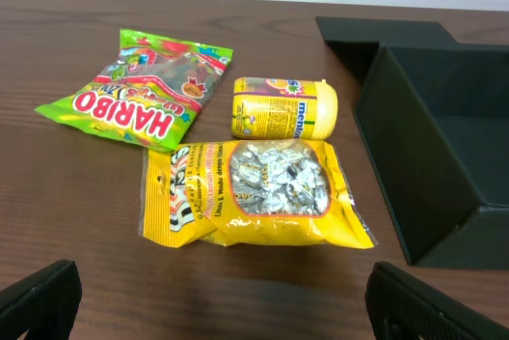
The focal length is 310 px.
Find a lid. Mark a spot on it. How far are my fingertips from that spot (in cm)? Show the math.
Where the fingertips would meet: at (218, 277), depth ~ 9.5 cm
Lid: at (327, 94), depth ~ 27.2 cm
Forward = object depth - fingertip depth = 27.2 - 9.5 = 17.7 cm
Right of the fingertips ~ 9.3 cm
Down from the fingertips ~ -9.7 cm
Straight-line distance = sqrt(forward**2 + right**2 + down**2) = sqrt(17.7**2 + 9.3**2 + (-9.7)**2) = 22.2 cm
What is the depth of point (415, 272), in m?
0.224
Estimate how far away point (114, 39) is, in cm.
44.0
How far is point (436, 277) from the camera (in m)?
0.222
